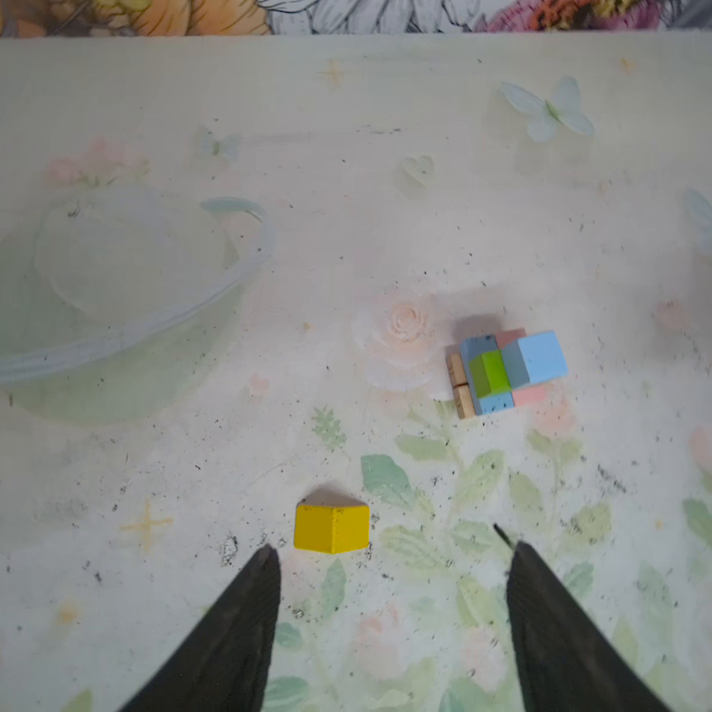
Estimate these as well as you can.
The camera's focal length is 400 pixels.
**OK, so which way does the green brick at x=488, y=366 need to be slid to line up with the gripper, left or right in this view?**
left

**On which side of the light blue cube at x=535, y=359 does the gripper appear in the picture, right or left?**
left

**Does a forward translation of 330 mm leave the gripper's fingertips short of the point level with the green brick at x=488, y=366? Return a boolean.**
false

